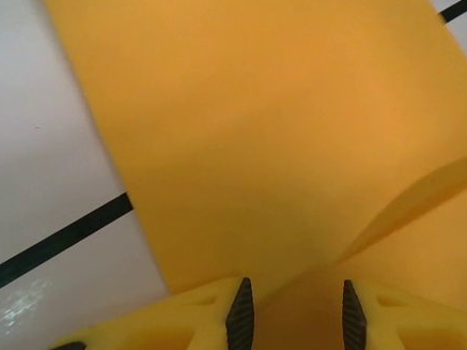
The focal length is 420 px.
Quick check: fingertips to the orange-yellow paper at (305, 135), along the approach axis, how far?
The orange-yellow paper at (305, 135) is 1.1 inches ahead.

